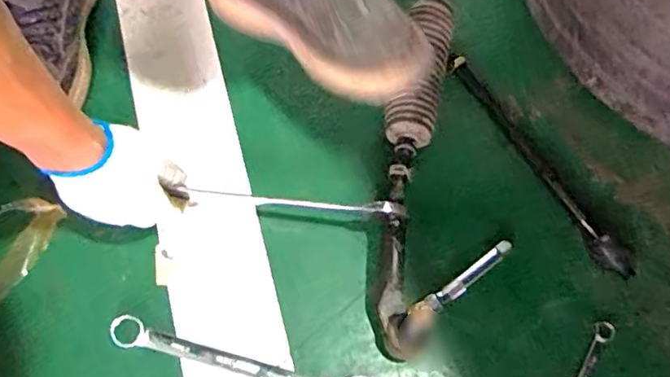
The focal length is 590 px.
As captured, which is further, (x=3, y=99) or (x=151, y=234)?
(x=151, y=234)

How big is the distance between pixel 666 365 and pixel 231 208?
1.490 ft

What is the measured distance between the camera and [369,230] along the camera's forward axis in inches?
23.82

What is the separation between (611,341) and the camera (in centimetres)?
57.4

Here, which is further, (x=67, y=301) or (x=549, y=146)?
(x=549, y=146)

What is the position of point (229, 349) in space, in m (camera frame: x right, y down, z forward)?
(-0.100, 0.152, 0.552)

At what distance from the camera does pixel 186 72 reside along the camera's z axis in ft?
2.203

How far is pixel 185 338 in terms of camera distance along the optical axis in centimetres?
55.1

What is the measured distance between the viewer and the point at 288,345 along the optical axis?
557 mm

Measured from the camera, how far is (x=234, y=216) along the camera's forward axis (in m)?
0.608

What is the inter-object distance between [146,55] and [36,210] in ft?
0.706

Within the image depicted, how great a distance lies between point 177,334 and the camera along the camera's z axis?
552mm

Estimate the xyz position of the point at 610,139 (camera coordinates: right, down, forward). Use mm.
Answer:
(311, -55, 675)

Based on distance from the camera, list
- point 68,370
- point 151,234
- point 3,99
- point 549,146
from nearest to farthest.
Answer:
point 3,99 → point 68,370 → point 151,234 → point 549,146

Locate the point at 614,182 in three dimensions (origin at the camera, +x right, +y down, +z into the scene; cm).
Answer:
(30.2, -0.6, 64.6)

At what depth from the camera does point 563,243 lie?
0.607 meters

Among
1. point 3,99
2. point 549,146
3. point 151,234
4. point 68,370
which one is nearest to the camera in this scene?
point 3,99

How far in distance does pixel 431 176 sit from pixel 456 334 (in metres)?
0.175

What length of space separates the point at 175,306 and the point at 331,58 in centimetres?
27.8

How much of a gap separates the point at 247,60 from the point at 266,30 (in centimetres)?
10.1

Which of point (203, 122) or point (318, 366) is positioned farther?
point (203, 122)

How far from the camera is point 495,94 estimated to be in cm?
68.7

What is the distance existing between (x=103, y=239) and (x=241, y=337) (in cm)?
17.1
